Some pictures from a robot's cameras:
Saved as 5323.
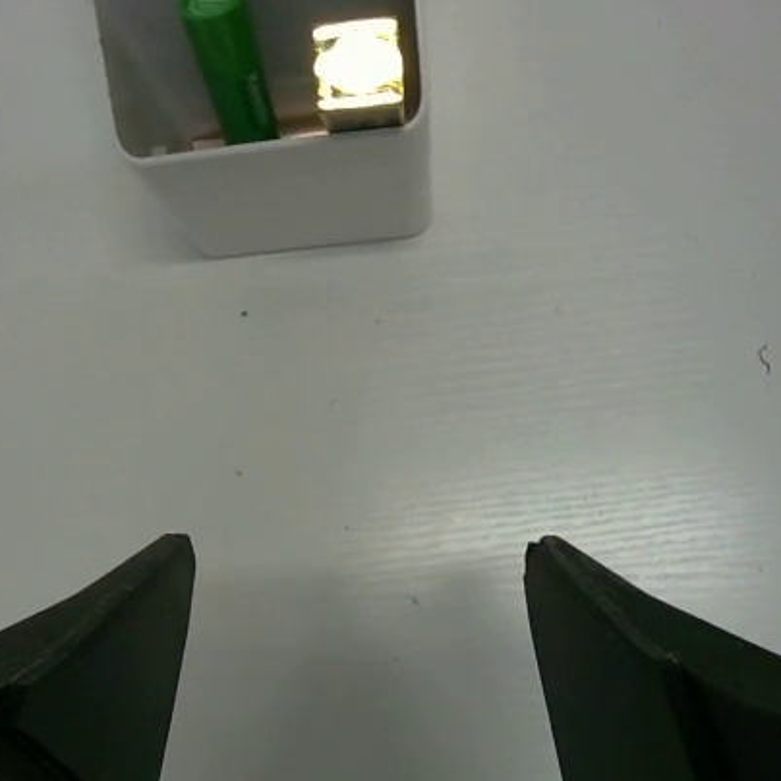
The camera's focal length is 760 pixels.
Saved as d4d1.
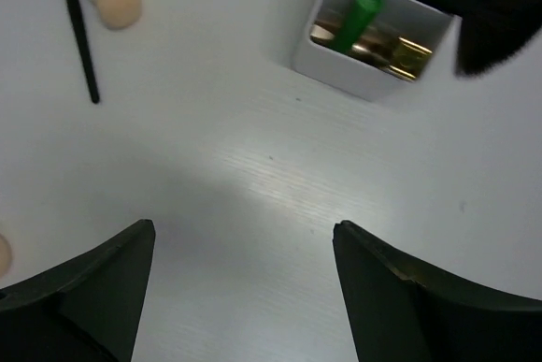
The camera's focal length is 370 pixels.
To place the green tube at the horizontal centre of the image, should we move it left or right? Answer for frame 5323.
right
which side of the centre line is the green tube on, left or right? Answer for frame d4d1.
right
